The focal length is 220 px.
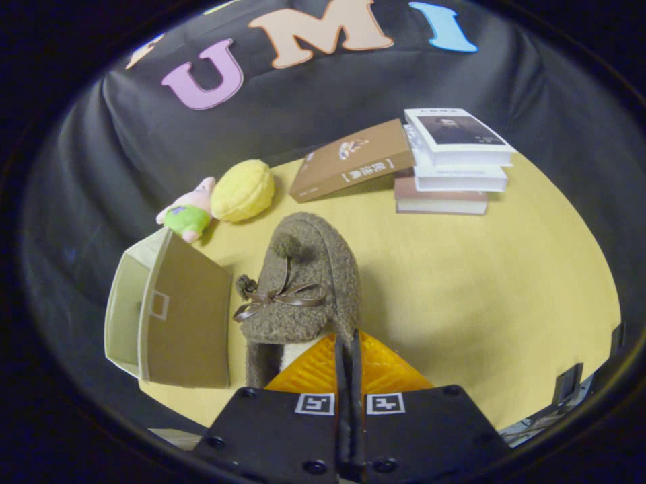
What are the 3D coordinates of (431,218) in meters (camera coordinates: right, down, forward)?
(0.189, -0.049, 0.353)

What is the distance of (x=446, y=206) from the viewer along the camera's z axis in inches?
13.13

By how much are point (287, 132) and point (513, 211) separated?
705 millimetres

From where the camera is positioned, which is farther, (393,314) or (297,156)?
(297,156)

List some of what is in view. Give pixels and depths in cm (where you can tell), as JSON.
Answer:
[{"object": "brown book", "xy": [352, 161], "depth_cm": 39.2}, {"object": "brown fleecy shoe", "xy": [309, 281]}, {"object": "yellow table", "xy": [487, 289], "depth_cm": 25.1}, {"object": "yellow plush toy", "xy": [243, 191], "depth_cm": 44.2}, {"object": "storage box", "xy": [184, 316], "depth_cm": 26.2}]

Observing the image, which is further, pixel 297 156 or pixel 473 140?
pixel 297 156

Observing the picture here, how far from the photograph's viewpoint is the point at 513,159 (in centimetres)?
36.3

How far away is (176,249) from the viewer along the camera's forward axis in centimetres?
28.8

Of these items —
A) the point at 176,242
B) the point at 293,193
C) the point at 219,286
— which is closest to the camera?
the point at 176,242

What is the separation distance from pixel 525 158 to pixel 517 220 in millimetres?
278

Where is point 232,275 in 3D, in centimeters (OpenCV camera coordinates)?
(-18.6, 7.6, 41.9)

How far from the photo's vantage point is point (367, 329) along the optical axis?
284mm

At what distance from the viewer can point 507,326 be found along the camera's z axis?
20.6 cm

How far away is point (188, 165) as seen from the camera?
2.346ft

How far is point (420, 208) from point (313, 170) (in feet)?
0.814

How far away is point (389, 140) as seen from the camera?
36.9 centimetres

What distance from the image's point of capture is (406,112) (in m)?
0.443

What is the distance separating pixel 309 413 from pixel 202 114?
0.885m
